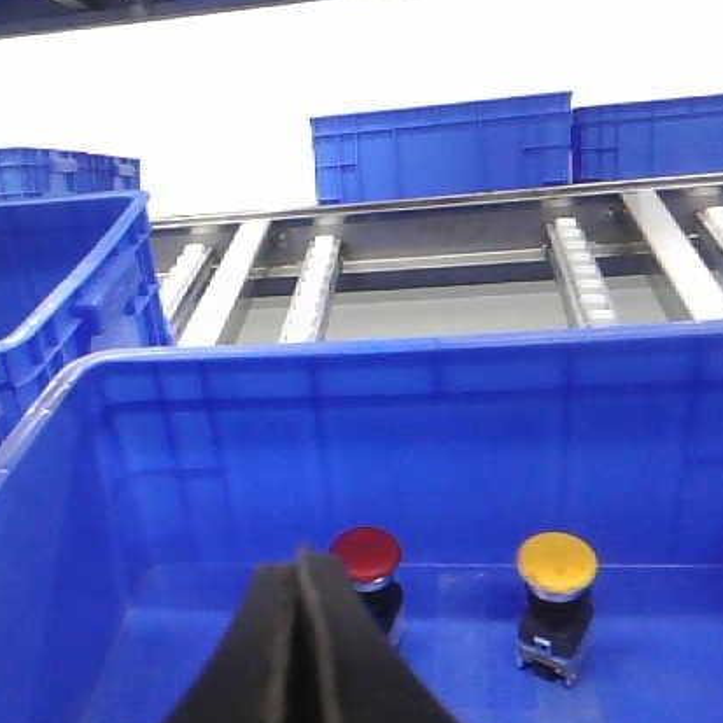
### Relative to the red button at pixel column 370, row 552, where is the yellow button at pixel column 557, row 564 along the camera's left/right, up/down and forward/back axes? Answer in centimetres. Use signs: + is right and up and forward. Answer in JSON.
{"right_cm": 9.2, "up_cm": -0.1, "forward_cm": -2.5}

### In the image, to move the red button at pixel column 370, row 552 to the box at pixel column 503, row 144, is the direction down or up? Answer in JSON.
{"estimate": "up"}

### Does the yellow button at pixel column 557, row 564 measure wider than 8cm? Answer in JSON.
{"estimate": false}

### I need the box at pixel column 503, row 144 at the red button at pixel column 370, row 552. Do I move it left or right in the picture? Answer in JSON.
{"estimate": "left"}

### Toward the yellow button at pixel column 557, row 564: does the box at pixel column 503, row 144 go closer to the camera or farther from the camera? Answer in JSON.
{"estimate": "closer"}

